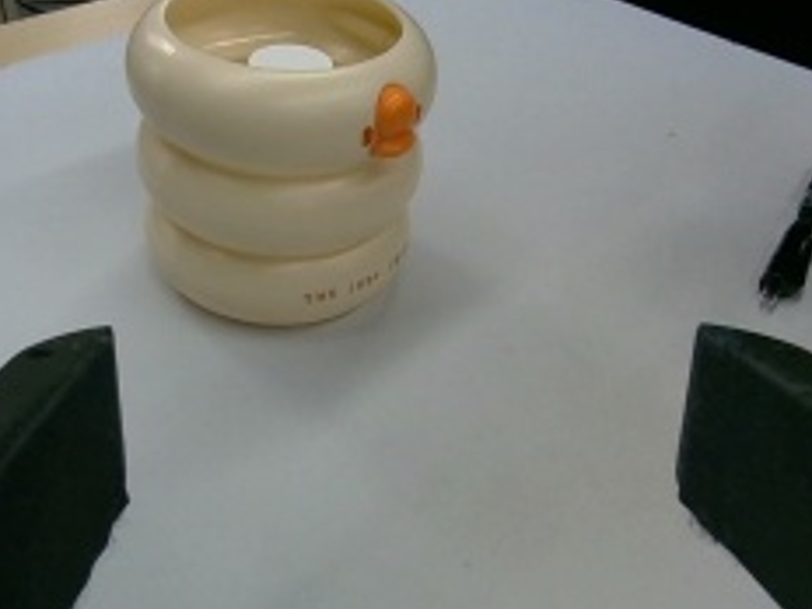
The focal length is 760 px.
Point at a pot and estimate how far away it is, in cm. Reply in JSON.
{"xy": [281, 141], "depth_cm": 22.1}
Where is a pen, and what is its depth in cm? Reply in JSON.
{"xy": [803, 229], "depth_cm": 33.7}
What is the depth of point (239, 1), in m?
0.274
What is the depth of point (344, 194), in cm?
24.1
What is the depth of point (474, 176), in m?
0.369
